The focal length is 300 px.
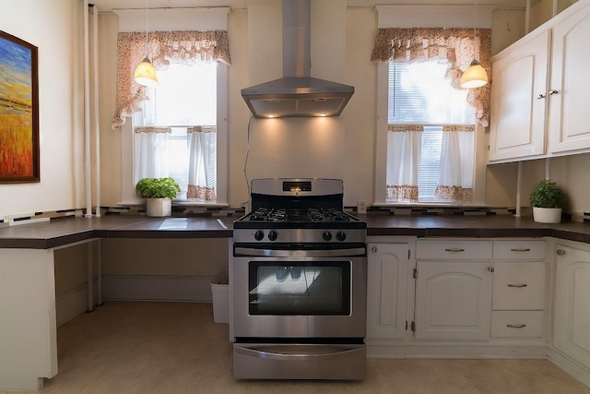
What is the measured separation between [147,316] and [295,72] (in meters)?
2.35

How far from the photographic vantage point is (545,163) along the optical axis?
2500mm

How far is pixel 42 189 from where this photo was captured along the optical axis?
7.39ft

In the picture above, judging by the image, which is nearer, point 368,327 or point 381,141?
point 368,327

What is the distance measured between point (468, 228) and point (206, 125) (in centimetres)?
227

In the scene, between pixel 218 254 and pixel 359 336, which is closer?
pixel 359 336

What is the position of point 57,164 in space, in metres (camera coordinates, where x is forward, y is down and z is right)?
(2.40, -0.26, -1.89)

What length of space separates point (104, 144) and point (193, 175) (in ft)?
2.95

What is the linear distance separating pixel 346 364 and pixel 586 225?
73.4 inches

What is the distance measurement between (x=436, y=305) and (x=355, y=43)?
2.23 metres

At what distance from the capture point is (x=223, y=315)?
8.10 feet

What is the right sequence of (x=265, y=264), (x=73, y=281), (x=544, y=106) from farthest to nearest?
(x=73, y=281), (x=544, y=106), (x=265, y=264)

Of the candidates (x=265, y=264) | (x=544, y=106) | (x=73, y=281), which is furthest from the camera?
(x=73, y=281)

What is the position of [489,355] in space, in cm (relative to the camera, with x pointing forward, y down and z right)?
(203, 107, 132)

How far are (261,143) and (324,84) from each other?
75 centimetres

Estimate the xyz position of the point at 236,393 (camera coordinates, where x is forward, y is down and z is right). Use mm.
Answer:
(1692, 1104, -329)

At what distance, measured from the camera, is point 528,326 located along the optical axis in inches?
79.0

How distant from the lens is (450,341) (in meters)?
2.02

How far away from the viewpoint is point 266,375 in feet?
5.78

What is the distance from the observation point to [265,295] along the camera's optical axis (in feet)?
5.93

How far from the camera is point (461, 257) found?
1.99m

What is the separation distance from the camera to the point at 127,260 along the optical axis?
2846 millimetres
